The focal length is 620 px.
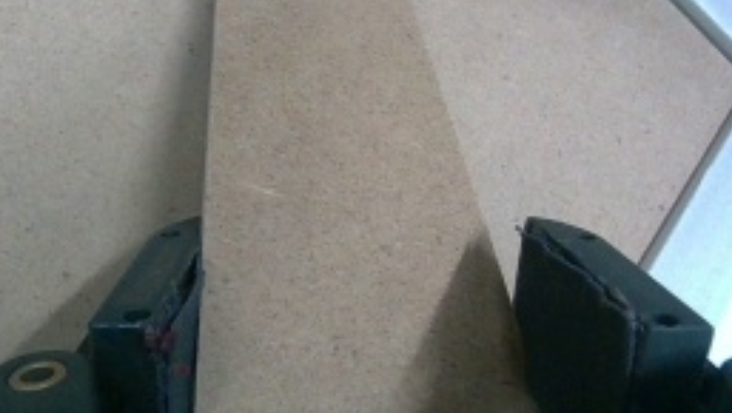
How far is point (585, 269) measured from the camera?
80mm

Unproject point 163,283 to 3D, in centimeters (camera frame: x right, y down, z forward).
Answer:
(-2.5, 0.9, 7.3)

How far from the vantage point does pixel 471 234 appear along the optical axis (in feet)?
0.32

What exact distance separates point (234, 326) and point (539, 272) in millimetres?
42

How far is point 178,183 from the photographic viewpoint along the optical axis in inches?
4.63

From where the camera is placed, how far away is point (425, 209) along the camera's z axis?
99 mm

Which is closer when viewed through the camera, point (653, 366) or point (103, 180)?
point (653, 366)

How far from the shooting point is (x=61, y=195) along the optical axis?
0.348 ft

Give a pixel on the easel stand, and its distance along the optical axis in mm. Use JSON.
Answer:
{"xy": [337, 289], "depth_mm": 86}

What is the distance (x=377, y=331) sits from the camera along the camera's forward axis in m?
0.09

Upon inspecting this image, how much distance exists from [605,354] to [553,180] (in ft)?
0.30

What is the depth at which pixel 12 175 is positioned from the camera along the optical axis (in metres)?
0.10

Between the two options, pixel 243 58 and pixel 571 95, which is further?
pixel 571 95

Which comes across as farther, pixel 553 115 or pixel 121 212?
pixel 553 115

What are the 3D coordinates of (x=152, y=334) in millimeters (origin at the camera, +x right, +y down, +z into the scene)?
(-23, 14, 65)

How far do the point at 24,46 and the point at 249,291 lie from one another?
7.2 cm

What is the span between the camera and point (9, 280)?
99mm

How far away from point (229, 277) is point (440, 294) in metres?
0.03
